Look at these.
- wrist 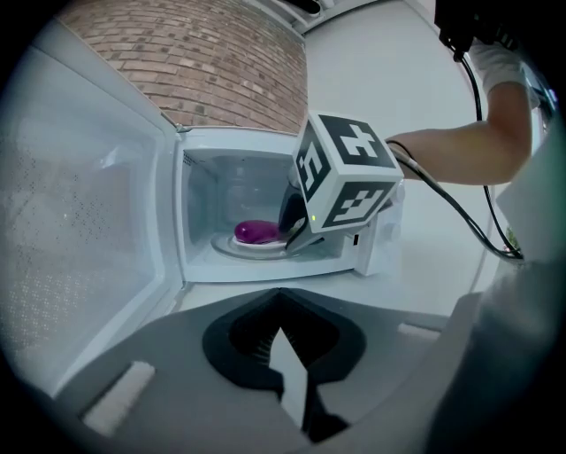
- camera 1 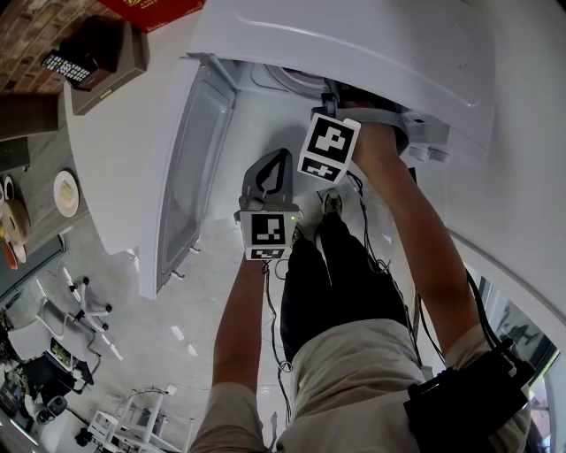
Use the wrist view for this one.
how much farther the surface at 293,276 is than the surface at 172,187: 87 millimetres
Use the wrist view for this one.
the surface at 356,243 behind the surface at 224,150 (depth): 81 millimetres
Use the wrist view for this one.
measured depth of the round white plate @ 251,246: 240 millimetres
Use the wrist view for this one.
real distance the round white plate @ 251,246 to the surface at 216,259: 66 millimetres
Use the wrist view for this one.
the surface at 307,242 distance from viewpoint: 192 millimetres
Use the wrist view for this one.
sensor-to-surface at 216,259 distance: 211 millimetres
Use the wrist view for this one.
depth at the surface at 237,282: 224 millimetres
